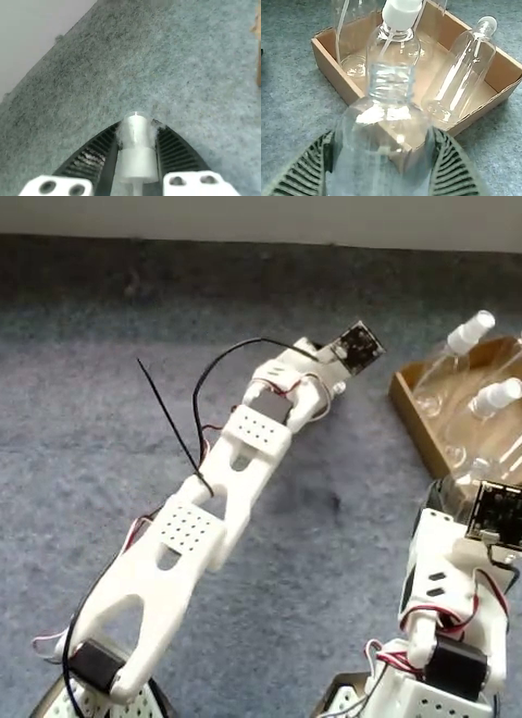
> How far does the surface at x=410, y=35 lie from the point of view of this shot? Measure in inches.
7.3
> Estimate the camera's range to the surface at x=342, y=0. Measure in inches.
8.7
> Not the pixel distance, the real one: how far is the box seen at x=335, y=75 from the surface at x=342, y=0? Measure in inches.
2.7
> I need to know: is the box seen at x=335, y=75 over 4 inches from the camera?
yes
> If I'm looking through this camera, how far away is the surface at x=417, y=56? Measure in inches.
8.1
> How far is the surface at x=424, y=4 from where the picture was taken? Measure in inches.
10.2
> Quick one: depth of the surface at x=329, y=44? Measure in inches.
10.9
